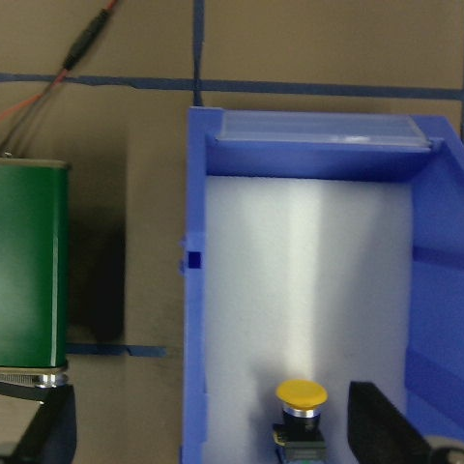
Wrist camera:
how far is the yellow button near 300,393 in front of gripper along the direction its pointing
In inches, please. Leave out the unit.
7.4
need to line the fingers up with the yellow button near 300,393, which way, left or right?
right
